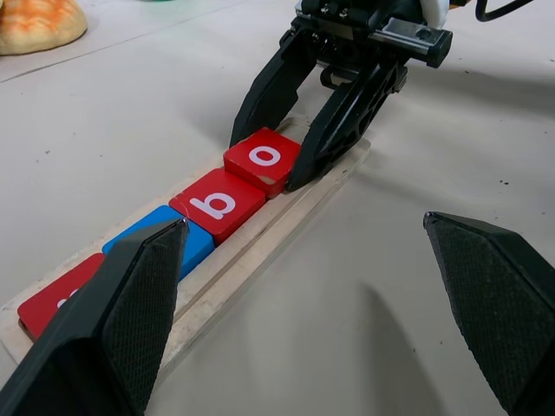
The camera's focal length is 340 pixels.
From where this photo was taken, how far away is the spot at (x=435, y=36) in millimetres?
around 143 millimetres
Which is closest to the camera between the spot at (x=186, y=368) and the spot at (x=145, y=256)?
the spot at (x=145, y=256)
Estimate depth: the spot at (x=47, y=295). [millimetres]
around 117 millimetres
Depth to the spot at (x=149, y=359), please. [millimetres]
around 73 millimetres
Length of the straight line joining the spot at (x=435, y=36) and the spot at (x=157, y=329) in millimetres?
around 153 millimetres
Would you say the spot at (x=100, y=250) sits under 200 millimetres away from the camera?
yes
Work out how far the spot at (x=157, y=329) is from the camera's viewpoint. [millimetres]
around 78 millimetres
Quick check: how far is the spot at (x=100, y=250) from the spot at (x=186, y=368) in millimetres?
around 62 millimetres
